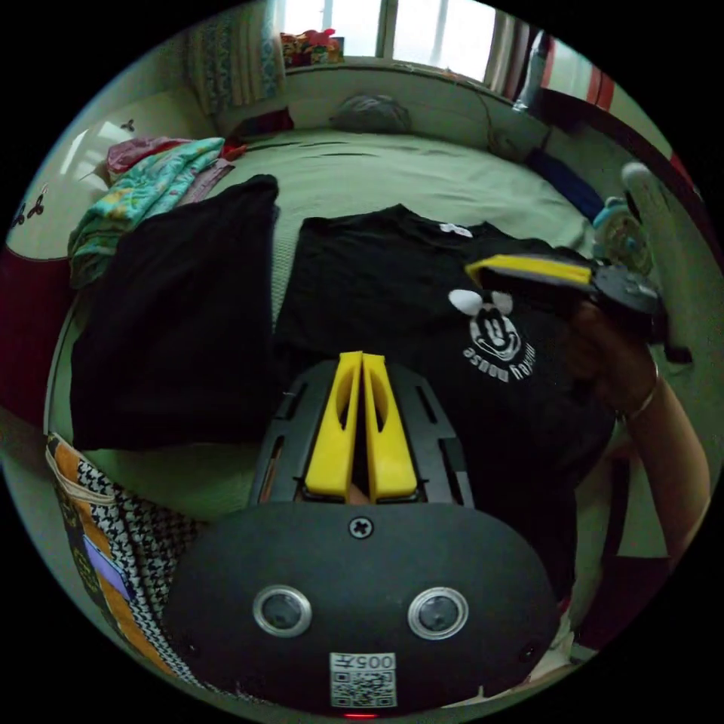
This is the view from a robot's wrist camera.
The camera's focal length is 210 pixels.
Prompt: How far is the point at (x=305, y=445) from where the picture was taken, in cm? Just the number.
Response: 7.3

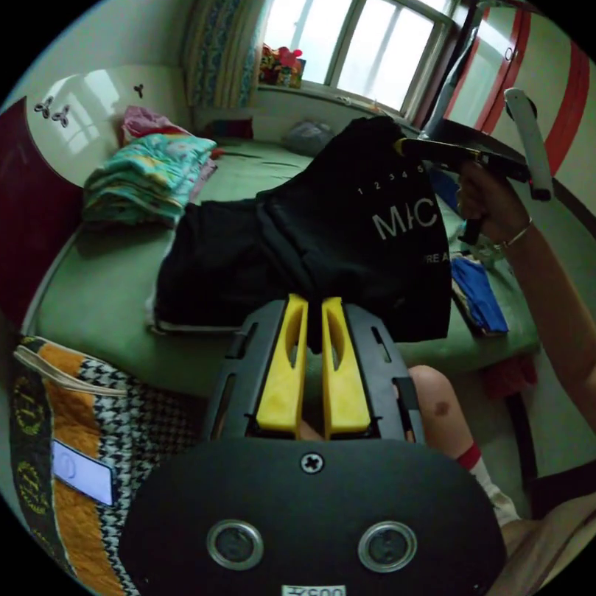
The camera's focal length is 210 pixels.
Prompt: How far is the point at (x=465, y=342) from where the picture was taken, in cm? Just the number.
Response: 67.3

